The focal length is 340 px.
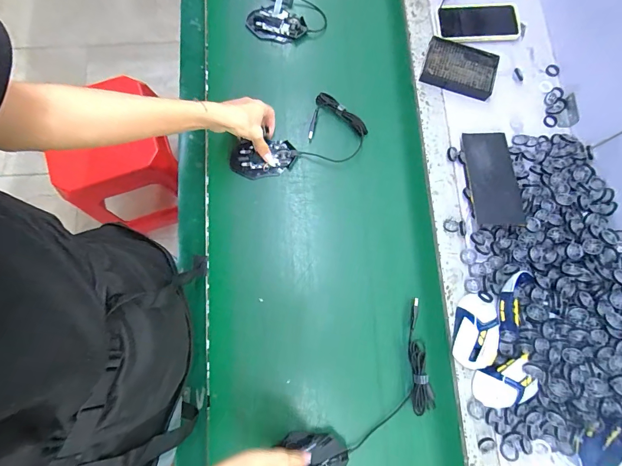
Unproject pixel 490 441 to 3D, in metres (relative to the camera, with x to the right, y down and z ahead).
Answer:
(0.280, 0.324, 0.524)

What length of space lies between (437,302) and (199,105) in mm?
487

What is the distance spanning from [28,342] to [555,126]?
0.818 metres

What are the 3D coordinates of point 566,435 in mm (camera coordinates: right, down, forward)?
(386, 306, 509)

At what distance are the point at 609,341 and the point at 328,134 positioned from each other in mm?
545

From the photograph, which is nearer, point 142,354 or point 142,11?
point 142,354

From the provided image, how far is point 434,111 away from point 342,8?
0.309 meters

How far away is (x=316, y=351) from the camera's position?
0.554 m

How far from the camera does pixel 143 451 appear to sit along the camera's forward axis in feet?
1.265

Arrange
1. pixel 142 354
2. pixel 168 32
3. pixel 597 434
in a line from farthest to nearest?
pixel 168 32 > pixel 597 434 > pixel 142 354

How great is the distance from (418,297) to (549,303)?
0.648ft

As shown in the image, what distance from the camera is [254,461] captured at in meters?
0.399

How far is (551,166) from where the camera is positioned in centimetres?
59.7

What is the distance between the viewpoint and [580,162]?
0.594 metres

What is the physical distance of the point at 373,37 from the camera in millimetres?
705

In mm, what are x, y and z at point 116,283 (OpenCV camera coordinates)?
(-213, 55, 368)

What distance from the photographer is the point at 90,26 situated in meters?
1.453

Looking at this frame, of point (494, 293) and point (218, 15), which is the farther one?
point (218, 15)

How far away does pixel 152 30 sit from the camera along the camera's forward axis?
1425 millimetres

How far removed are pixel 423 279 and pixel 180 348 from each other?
15.56 inches

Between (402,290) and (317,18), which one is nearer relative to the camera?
(402,290)

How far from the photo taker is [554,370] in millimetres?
514

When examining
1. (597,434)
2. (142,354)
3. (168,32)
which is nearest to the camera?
(142,354)
